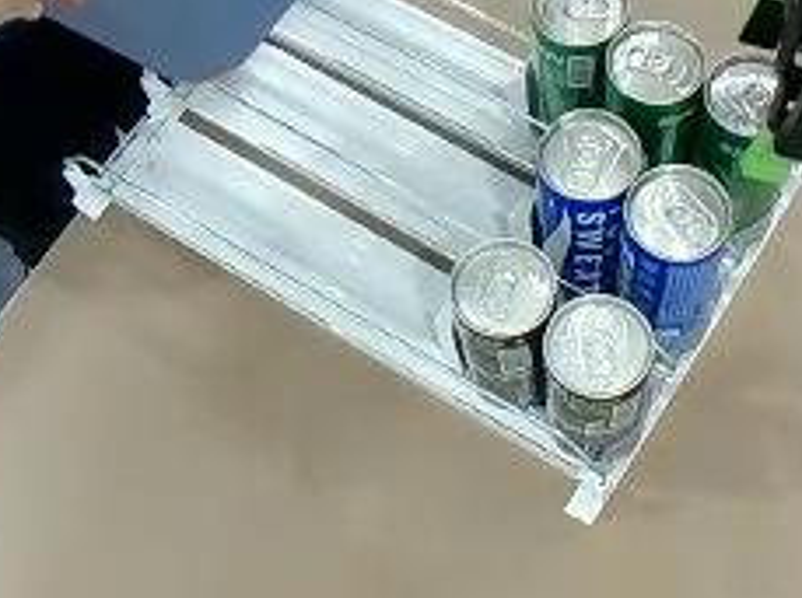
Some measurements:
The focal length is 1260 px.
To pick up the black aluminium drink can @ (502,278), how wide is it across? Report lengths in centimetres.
4.3 cm.
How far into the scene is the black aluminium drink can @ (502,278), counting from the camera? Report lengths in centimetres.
60.2 cm.
